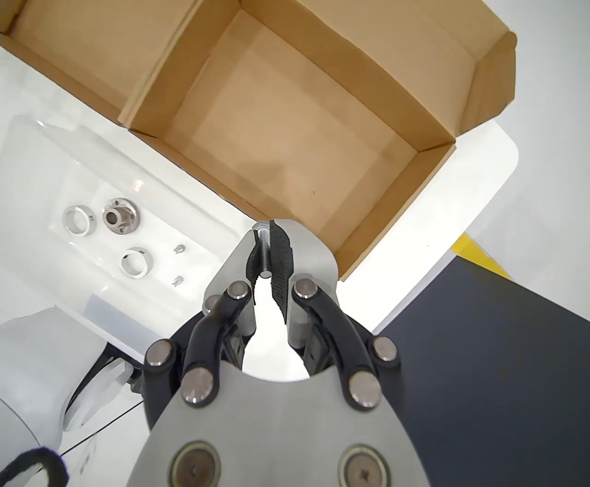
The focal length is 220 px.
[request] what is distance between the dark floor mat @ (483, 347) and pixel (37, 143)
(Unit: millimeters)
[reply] 1242 millimeters
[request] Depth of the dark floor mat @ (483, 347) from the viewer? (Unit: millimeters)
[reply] 688 millimeters
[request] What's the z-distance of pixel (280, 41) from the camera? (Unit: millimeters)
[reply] 276 millimeters
